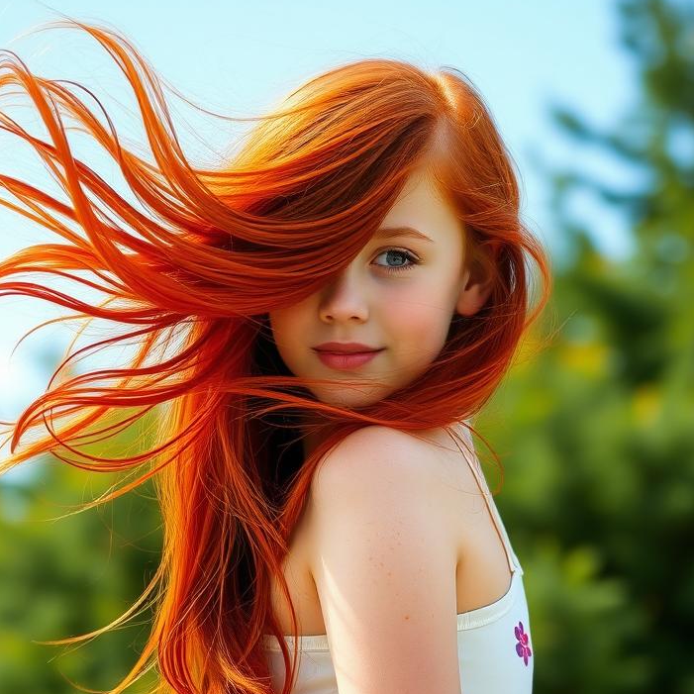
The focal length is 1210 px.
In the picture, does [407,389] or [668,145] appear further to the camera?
[668,145]

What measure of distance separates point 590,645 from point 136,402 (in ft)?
13.9

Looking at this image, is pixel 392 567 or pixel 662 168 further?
pixel 662 168

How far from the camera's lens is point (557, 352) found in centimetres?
624

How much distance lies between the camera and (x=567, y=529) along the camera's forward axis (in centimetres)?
568

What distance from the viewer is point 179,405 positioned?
1.20m

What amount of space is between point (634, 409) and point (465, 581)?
491cm

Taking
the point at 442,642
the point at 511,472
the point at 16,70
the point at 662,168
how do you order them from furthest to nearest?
the point at 662,168, the point at 511,472, the point at 16,70, the point at 442,642

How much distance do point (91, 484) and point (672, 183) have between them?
3826 mm

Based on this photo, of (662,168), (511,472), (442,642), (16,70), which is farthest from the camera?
(662,168)

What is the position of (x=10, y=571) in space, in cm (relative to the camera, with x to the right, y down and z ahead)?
(-171, 114, 612)

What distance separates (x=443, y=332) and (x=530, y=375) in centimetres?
488

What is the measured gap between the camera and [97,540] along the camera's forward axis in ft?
19.3

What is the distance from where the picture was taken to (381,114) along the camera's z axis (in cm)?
108

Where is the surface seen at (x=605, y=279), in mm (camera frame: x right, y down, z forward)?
(1409, -367, 6573)

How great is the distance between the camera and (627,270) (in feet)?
22.1

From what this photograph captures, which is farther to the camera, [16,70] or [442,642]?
[16,70]

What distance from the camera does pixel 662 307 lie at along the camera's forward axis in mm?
6564

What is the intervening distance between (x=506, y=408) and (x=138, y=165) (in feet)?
15.5

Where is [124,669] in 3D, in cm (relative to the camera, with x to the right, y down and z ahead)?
(-101, 147, 544)

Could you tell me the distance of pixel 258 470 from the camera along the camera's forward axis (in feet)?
3.73

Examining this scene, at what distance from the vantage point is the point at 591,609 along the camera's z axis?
4915mm

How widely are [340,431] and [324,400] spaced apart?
0.17ft
